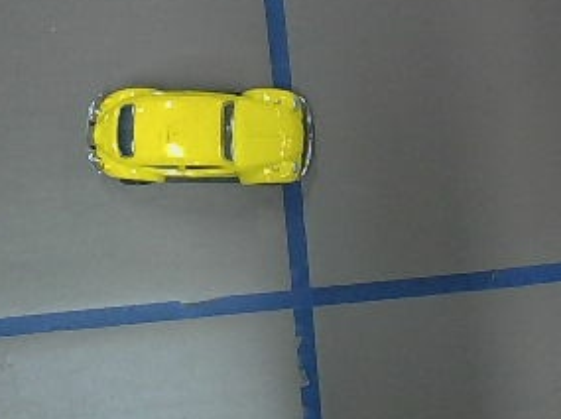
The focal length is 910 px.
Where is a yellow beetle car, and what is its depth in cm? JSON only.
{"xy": [150, 136], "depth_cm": 45.1}
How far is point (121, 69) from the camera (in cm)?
47.6
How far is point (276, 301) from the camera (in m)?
0.481
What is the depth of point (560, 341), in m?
0.483
